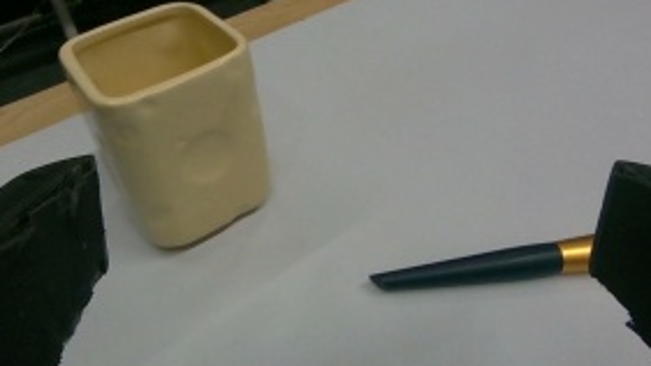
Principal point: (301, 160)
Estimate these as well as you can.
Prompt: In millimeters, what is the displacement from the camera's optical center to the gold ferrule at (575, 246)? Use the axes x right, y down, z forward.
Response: 144, 45, 262

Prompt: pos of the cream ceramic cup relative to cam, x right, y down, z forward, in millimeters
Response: -87, -56, 308

